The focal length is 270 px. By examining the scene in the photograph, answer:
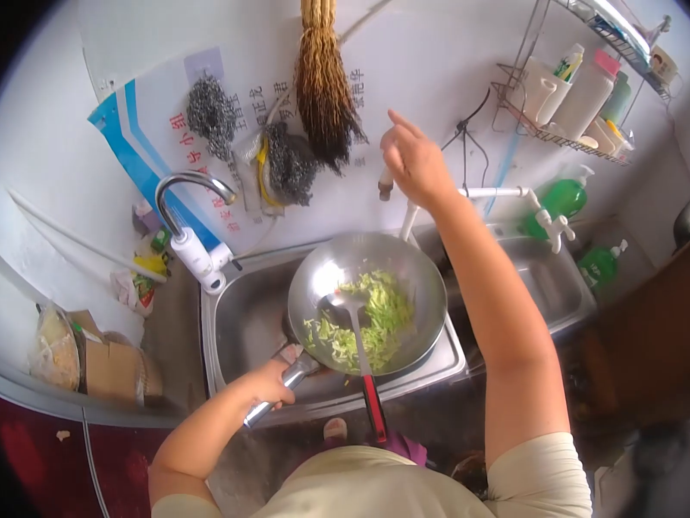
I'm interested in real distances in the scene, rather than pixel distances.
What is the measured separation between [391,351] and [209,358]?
0.380 m

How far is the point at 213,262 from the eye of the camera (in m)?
0.498

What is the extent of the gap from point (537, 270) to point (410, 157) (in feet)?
2.311

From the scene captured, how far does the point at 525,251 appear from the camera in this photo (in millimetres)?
700

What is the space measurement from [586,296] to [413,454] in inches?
27.22

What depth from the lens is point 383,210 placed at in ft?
2.063

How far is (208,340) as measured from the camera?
49.0 cm

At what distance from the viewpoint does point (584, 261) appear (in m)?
0.616

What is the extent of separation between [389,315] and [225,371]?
0.393 meters

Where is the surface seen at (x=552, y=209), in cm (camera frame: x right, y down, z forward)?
(60.1, -15.7, 59.4)

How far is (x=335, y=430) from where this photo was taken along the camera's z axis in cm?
105.3

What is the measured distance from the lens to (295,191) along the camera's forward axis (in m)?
0.413

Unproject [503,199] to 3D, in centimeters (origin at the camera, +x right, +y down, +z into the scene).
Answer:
(46.3, -18.3, 67.5)

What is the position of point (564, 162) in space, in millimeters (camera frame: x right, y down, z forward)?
(586, -276, 503)

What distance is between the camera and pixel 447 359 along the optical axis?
0.489 metres

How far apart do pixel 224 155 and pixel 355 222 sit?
384 millimetres

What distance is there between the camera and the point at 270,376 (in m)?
0.359

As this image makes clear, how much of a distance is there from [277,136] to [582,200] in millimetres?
789
